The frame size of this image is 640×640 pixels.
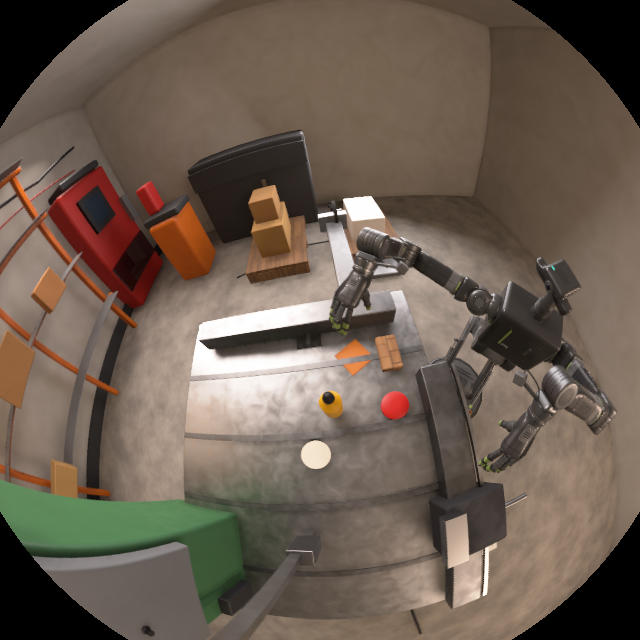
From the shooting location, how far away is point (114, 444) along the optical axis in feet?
4.986

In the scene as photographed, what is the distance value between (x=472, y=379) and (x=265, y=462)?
4.655 ft

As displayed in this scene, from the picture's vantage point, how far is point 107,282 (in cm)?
211.6

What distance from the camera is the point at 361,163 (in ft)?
9.015

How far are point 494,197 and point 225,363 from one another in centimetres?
432.5

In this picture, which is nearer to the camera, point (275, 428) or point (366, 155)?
point (275, 428)

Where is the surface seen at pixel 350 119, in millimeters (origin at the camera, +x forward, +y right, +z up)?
(2163, 412, 2707)

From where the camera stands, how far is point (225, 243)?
3.085m

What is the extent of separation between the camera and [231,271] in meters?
2.668

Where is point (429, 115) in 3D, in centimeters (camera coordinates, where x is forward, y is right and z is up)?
(200.1, 158.0, 295.1)

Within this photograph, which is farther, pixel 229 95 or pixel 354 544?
pixel 229 95

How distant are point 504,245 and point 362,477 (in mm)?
3406

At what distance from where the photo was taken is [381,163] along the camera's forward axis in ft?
9.002

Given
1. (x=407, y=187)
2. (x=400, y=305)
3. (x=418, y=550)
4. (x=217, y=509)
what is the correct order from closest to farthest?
(x=418, y=550), (x=217, y=509), (x=400, y=305), (x=407, y=187)

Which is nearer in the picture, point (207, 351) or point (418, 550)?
point (418, 550)

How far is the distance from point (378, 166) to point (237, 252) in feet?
8.106

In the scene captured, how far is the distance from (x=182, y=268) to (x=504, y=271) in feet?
13.493

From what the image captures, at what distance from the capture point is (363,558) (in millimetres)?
422

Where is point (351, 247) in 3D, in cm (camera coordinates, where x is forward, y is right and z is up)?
(231.7, 33.9, 78.0)

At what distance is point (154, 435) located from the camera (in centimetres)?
158.9

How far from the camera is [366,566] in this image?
0.401 metres

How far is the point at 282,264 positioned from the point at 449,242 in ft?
6.900

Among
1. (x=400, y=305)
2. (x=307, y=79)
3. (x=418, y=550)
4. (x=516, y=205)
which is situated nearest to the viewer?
(x=418, y=550)
